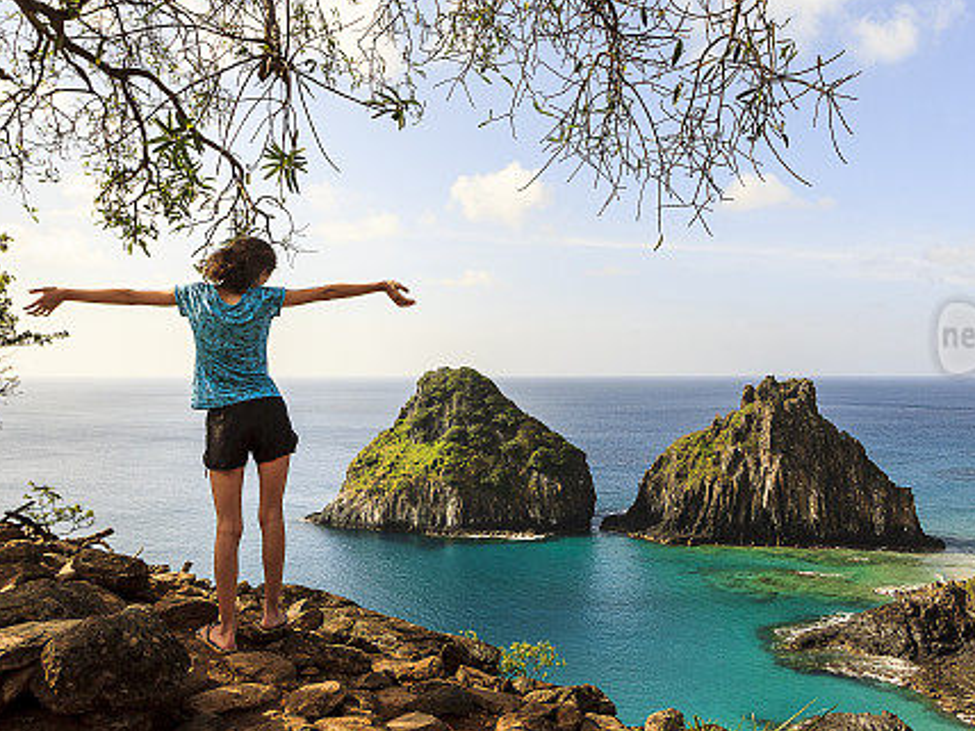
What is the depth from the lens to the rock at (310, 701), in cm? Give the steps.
Opposite edges: (284, 712), (346, 689)
True span across the line of sight ≈ 32.0 cm
Span in pixels = √((346 − 284)² + (712 − 689)²) = 66 px
Focal length ≈ 710 px
Depth = focal length × true span ÷ span in pixels = 710 × 32.0 ÷ 66 = 344.2 cm
